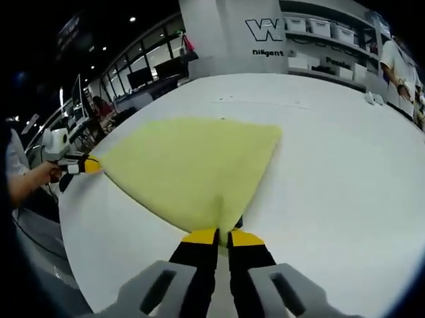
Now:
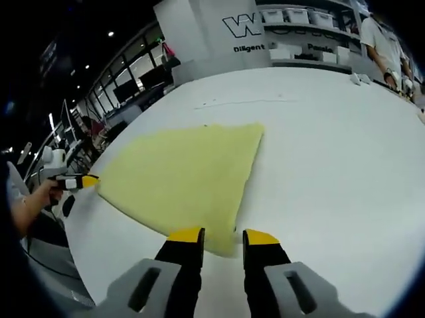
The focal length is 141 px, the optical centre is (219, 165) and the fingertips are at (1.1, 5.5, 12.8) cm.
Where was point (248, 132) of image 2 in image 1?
[265, 132]
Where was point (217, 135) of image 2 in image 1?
[234, 129]
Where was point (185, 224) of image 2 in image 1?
[192, 214]
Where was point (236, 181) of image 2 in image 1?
[249, 179]
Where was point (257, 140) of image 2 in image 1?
[274, 141]
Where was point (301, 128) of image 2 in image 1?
[317, 136]
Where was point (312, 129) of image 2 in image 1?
[327, 138]
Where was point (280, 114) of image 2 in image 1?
[297, 120]
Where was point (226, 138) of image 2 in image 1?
[243, 133]
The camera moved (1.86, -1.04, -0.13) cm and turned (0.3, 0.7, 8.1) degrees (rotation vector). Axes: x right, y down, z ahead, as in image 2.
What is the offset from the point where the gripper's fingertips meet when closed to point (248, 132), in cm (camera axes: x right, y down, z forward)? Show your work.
Match in image 1: (265, 132)
Lens distortion: too large to triangulate
Estimated depth ≈ 23.2 cm
Right of the camera ≈ 4.8 cm
Down from the camera ≈ -5.6 cm
From the fingertips = (right, down, depth) - fingertips = (4.8, -5.6, 23.2) - (1.1, 5.5, 12.8) = (3.7, -11.1, 10.4) cm
Between the fingers? no
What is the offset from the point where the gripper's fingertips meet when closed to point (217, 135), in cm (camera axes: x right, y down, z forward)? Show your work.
Match in image 1: (234, 129)
Lens distortion: small
Corrected for the turn = (234, 129) rotated by (-0.3, -0.7, -8.1) degrees = (227, 128)
Disparity in x = 227 - 217 = 10 px
Pixels from centre = 227 - 219 = 8 px
Depth = (focal length * move right - pixels from centre * move ahead) / disparity = (141 * 1.86 - 8 * (-0.13)) / 10 = (262.26 - (-1.04)) / 10 = 263.3 / 10 = 26.3 cm
Right of the camera ≈ -0.4 cm
Down from the camera ≈ -5.8 cm
From the fingertips = (right, down, depth) - fingertips = (-0.4, -5.8, 26.3) - (1.1, 5.5, 12.8) = (-1.5, -11.3, 13.5) cm
Between the fingers? no
